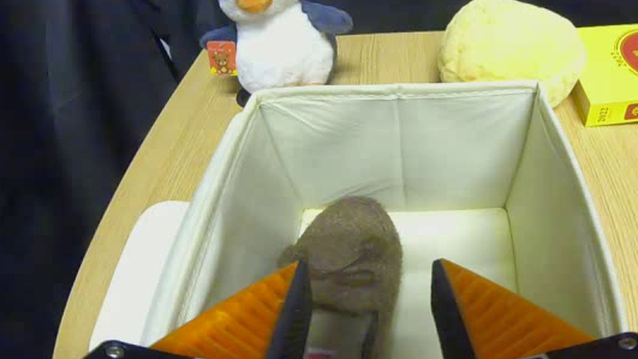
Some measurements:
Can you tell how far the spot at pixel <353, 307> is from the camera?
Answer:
256 mm.
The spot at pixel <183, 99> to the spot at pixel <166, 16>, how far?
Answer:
286 mm.
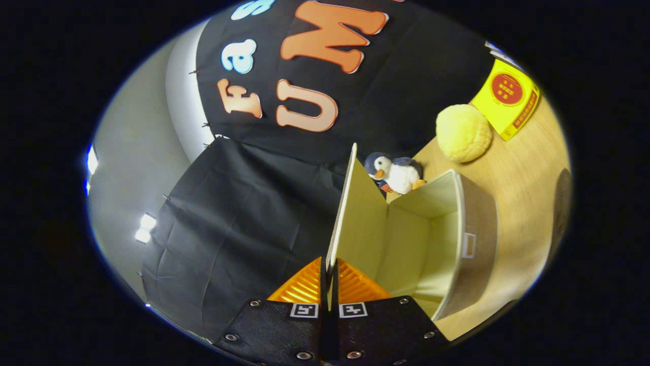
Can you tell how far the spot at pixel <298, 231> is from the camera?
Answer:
881 mm.
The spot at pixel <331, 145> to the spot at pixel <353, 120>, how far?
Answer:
237 mm.
